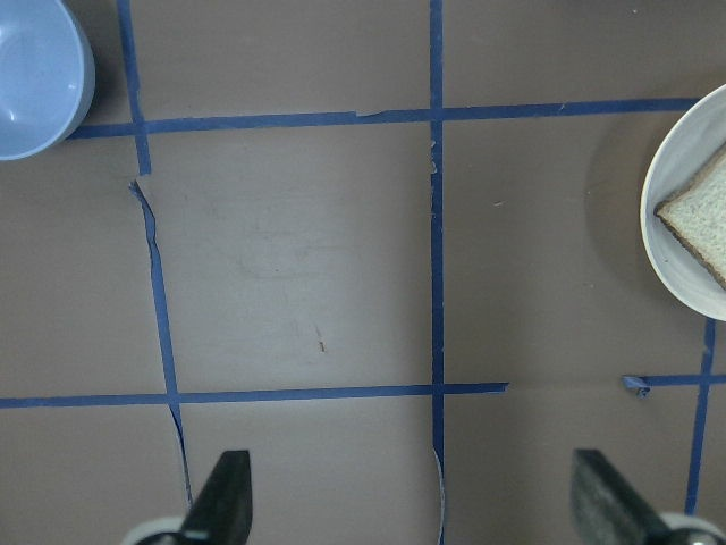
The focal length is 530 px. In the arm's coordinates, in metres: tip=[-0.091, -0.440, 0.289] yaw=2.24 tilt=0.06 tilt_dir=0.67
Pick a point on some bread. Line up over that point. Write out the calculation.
Bread: at (694, 212)
Where the gripper would land: (382, 280)
Error right in the image ≈ 0.251 m
Error up in the image ≈ 0.053 m
Image right, in the arm's axes = (cos(yaw), sin(yaw)) = (cos(2.24), sin(2.24)) = (-0.620, 0.784)
Image up, in the arm's axes = (-sin(yaw), cos(yaw)) = (-0.784, -0.620)
Move = error right * image right + error up * image up = 0.251 * (-0.620, 0.784) + 0.053 * (-0.784, -0.620) = (-0.197, 0.164) m
New position = tip + move = (-0.091, -0.440) + (-0.197, 0.164) = (-0.288, -0.276) m
Distance to move = sqrt((-0.197)^2 + 0.164^2) = 0.256 m
Already lined up (within 0.02 m)? 0.256 >= 0.02, so no
